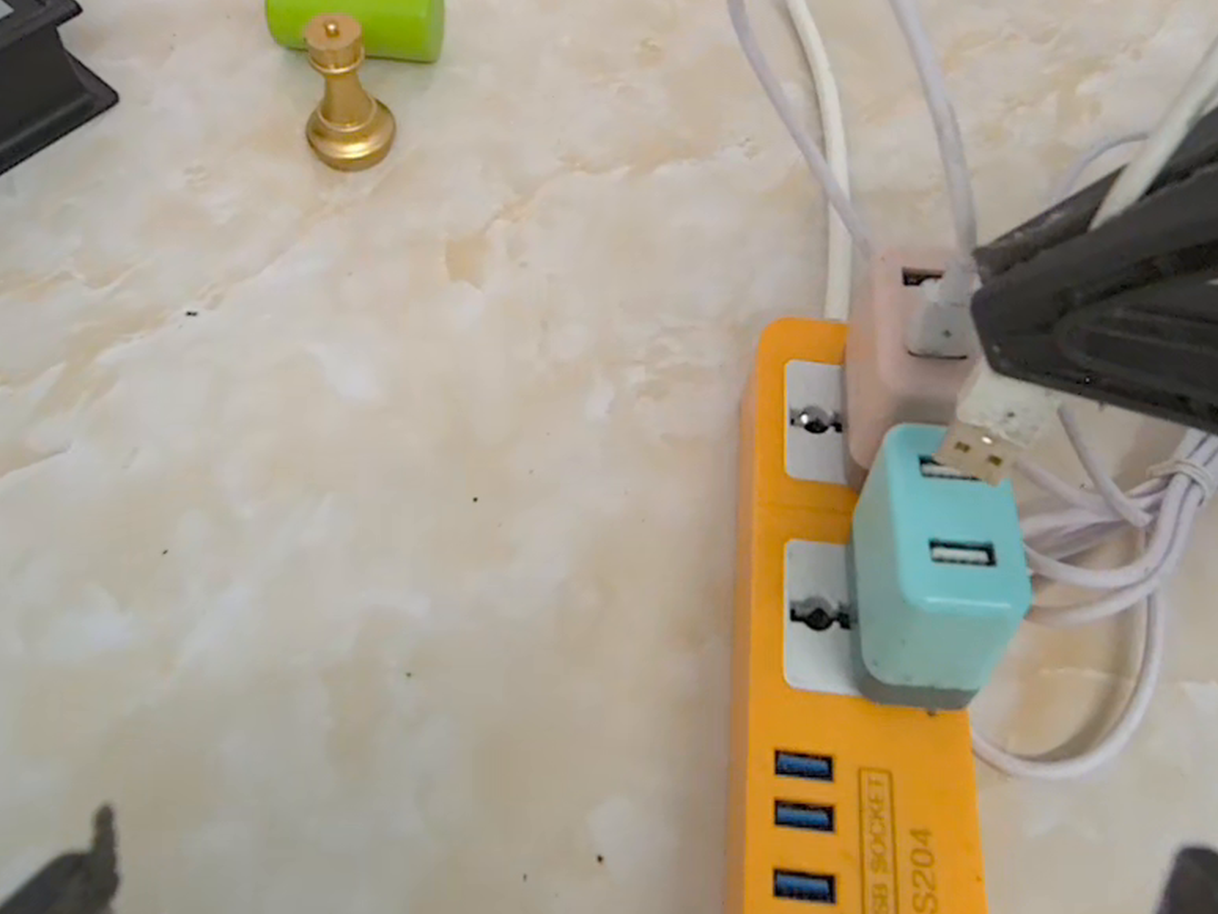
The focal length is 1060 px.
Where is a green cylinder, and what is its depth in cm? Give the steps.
Position in the image: (397, 2)
Edges: (265, 1), (444, 18)
Size in pixels = √((444 − 265)² + (18 − 1)²) = 180 px
Actual size ≈ 6.1 cm
Depth = focal length × actual size / size in pixels = 1060 × 6.1 / 180 = 35.9 cm
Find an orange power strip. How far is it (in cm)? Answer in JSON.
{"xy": [859, 894], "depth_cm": 20.7}
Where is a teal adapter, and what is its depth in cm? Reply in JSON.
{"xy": [943, 579], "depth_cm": 19.5}
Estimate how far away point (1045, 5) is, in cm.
42.9
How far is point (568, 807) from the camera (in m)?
0.24
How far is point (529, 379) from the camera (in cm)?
31.1
